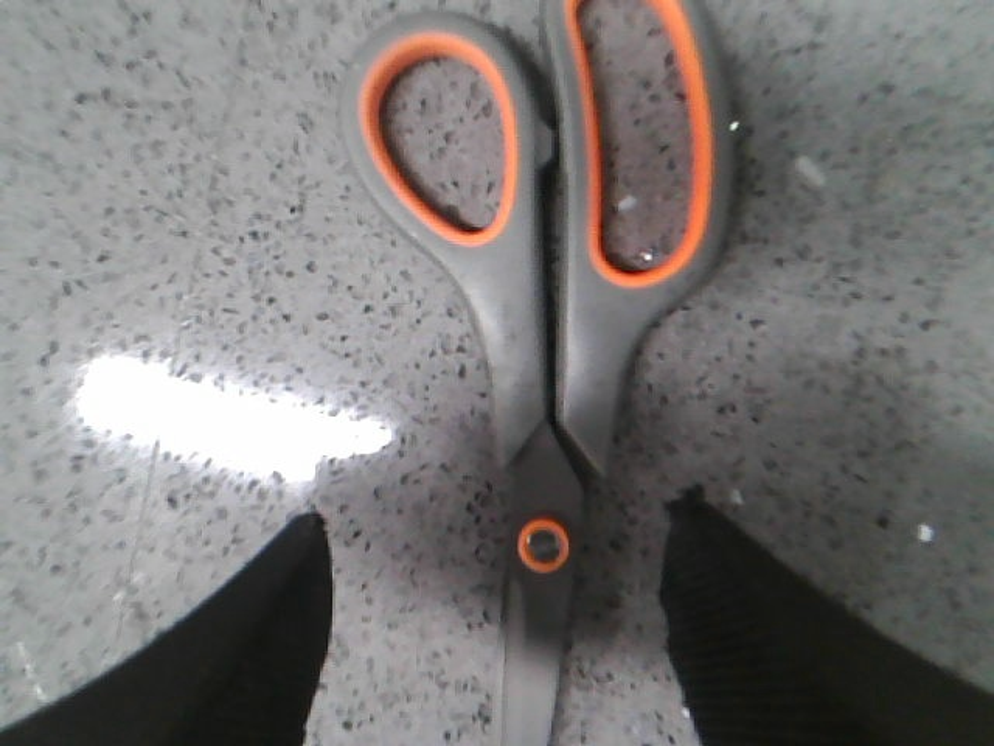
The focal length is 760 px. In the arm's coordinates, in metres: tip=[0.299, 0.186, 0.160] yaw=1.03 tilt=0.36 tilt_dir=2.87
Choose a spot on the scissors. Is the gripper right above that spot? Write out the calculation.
Scissors: pixel (556, 392)
Spot straight below the gripper: (524, 506)
Error right in the picture ≈ 0.008 m
Error up in the picture ≈ 0.023 m
Picture right, in the arm's axes = (cos(yaw), sin(yaw)) = (cos(1.03), sin(1.03)) = (0.515, 0.857)
Picture up, in the arm's axes = (-sin(yaw), cos(yaw)) = (-0.857, 0.515)
Move = error right * picture right + error up * picture up = 0.008 * (0.515, 0.857) + 0.023 * (-0.857, 0.515) = (-0.016, 0.019) m
Target = tip + move = (0.299, 0.186) + (-0.016, 0.019) = (0.283, 0.205) m
Distance to move = sqrt((-0.016)^2 + 0.019^2) = 0.025 m
Lined up (within 0.02 m)? 0.025 >= 0.02, so no
